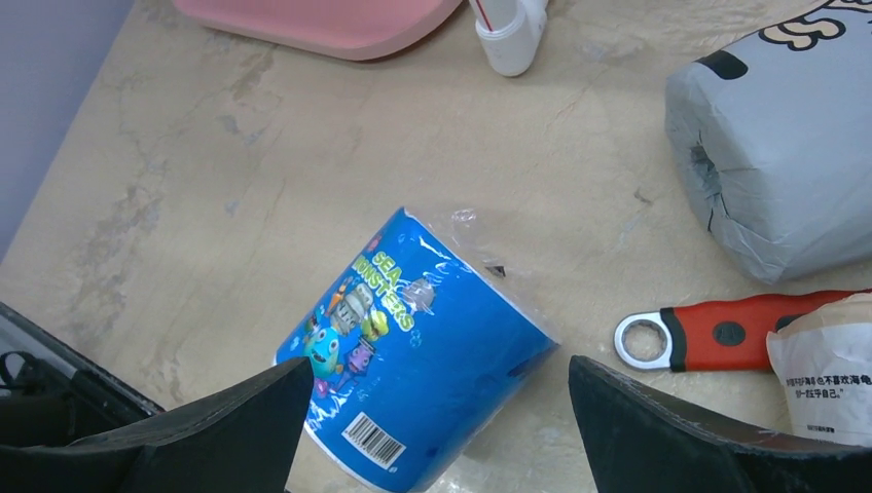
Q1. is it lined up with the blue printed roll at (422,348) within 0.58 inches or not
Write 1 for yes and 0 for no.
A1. 0

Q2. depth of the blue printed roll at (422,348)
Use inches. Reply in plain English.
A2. From the lens, the blue printed roll at (422,348) is about 7.3 inches away.

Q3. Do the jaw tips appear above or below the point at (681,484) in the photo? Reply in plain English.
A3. In the photo, the jaw tips are above the point at (681,484).

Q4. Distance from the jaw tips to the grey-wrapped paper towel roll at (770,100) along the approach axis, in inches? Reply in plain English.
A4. The grey-wrapped paper towel roll at (770,100) lies ahead of the gripper tips, along the gripper axis, by 3.0 inches.

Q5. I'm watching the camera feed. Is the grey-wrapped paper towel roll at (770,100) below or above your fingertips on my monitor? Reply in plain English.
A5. The grey-wrapped paper towel roll at (770,100) appears above the fingertips in the frame.

